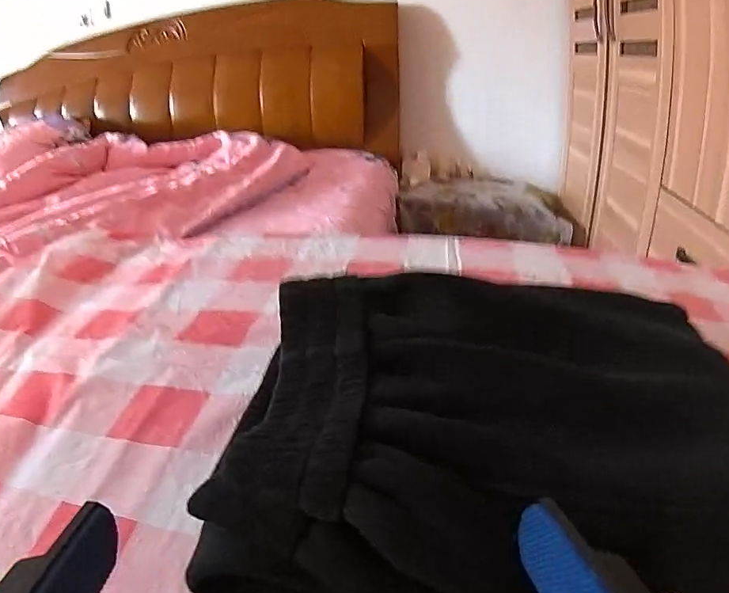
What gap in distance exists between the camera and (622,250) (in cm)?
120.5

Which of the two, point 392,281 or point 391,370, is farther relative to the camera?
point 392,281

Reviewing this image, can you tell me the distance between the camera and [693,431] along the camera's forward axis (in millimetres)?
190

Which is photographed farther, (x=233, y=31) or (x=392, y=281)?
(x=233, y=31)

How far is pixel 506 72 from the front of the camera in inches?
65.11

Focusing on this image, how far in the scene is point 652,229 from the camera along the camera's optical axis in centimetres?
101.9

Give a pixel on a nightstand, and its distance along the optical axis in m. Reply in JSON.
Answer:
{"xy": [480, 214], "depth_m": 1.501}

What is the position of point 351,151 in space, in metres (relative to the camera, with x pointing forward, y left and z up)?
(1.613, 0.038, 0.492)

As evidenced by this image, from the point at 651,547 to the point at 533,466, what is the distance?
0.058 meters

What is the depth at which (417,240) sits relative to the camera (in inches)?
21.25

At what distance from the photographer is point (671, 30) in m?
0.812

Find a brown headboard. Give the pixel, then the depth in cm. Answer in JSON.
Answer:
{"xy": [227, 79], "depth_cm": 160.5}

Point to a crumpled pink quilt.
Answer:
(133, 188)

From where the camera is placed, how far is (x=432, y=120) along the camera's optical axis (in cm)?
177.8

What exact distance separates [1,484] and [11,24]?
2.494 m

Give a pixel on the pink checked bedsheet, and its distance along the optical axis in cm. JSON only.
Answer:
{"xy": [21, 403], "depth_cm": 29.7}

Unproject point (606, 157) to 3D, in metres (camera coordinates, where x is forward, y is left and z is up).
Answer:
(1.297, -0.717, 0.433)

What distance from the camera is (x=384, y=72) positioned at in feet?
5.326

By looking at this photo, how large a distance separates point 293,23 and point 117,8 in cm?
80.5

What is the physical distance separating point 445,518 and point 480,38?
1.832m

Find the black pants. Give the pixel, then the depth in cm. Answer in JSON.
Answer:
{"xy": [521, 450], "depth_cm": 18.0}

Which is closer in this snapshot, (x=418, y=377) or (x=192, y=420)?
(x=418, y=377)
